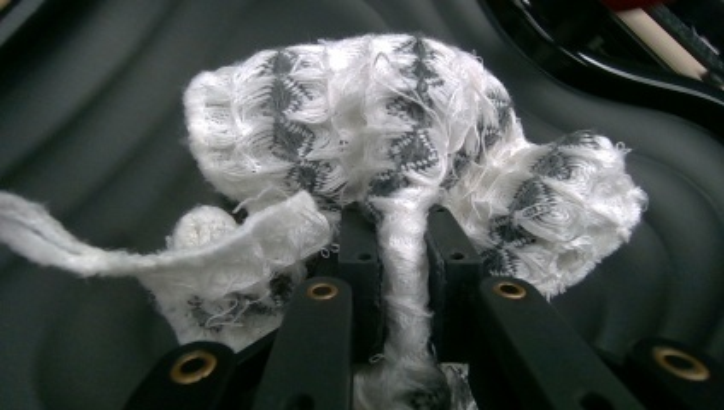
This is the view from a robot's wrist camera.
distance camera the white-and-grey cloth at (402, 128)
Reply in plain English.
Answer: Somewhere near 9.2 cm.
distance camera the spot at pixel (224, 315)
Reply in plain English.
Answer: Somewhere near 10.6 cm.
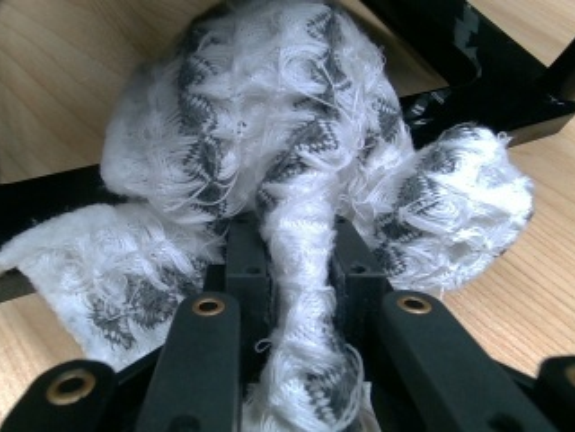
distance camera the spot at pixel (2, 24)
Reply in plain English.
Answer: Somewhere near 15.3 cm.
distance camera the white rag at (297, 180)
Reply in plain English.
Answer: Somewhere near 8.2 cm.
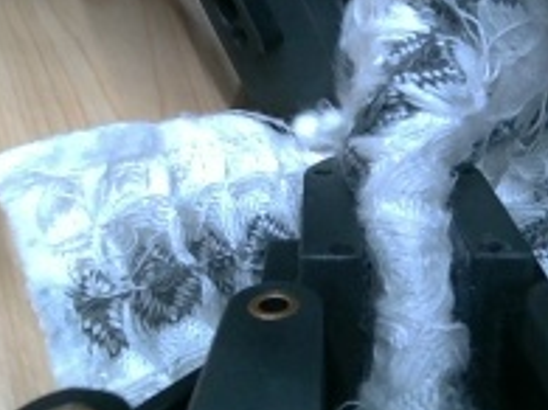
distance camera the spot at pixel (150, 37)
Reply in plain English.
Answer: Somewhere near 14.6 cm.
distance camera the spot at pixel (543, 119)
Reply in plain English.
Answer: Somewhere near 9.6 cm.
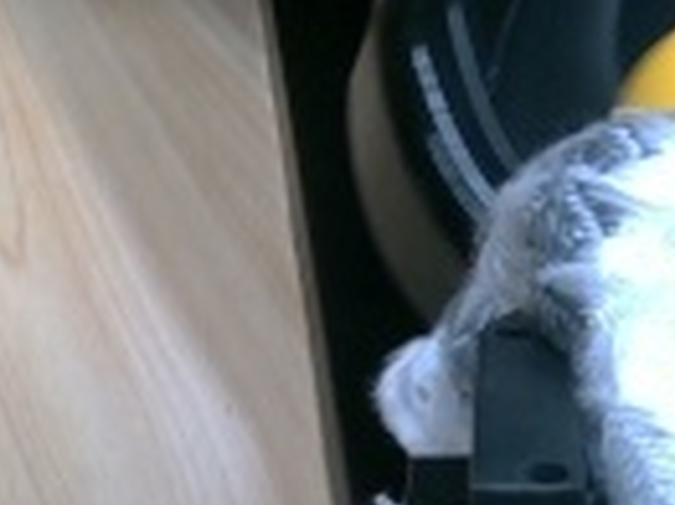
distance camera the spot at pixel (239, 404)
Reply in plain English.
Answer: Somewhere near 24.5 cm.
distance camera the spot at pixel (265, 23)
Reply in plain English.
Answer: Somewhere near 35.1 cm.
